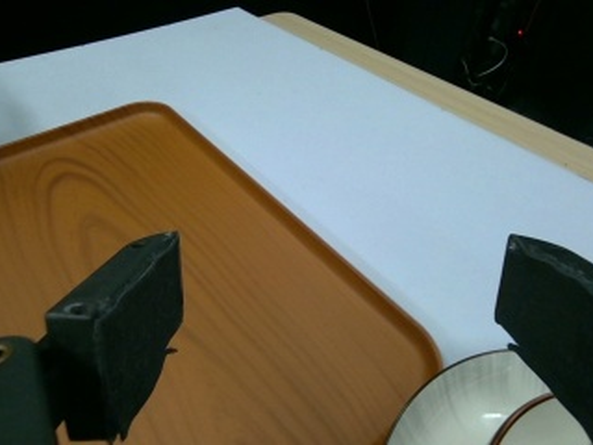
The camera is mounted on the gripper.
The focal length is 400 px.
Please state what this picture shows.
The picture shows a brown tray and part of a round, light-coloured dish on a white surface, with two dark gripper fingers in the foreground.

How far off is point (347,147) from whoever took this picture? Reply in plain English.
Looks like 38.0 cm.

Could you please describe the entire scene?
Two dark gripper fingers extend into view from the left and right above a white surface. A brown tray with rounded corners lies on the left, and a pale round dish is partly visible at the lower right. Beyond the light wooden edge of the table, the background is very dark, with a small red light and a cable visible.

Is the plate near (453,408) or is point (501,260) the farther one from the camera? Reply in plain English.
Point (501,260) is the farther one.

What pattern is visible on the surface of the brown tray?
A wood-grain pattern

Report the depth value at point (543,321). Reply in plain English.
The depth is 8.1 cm.

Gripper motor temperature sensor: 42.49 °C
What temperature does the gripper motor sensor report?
The gripper motor sensor reports a temperature of 42.49 °C.

